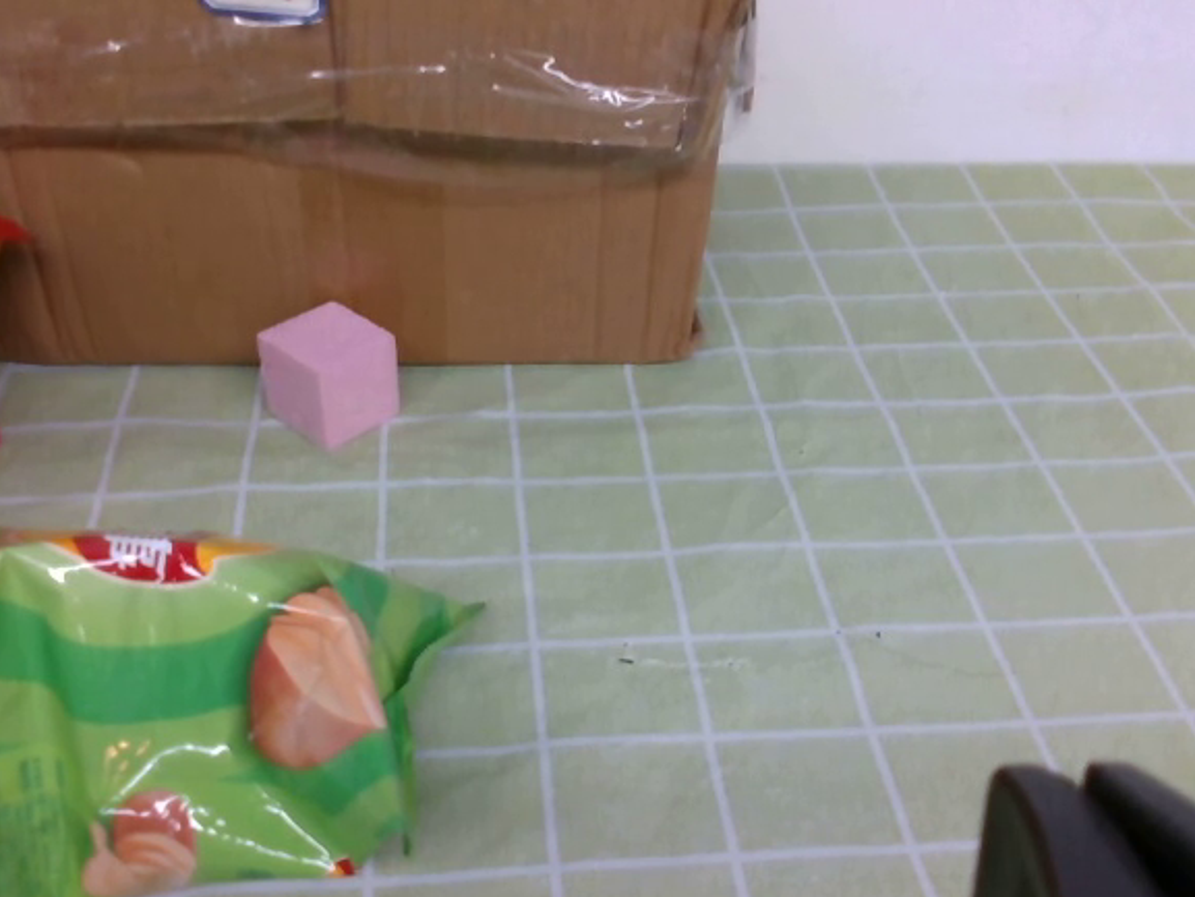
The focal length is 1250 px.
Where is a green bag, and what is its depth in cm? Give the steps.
Position in the image: (146, 724)
Edges: (197, 539), (197, 881)
Apparent size = 881 - 539 = 342 px
True size ≈ 8.8 cm
Depth = focal length · true size / apparent size = 1250 · 8.8 / 342 = 32.2 cm
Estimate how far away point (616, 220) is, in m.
0.468
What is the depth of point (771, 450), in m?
0.477
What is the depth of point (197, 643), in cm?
29.9
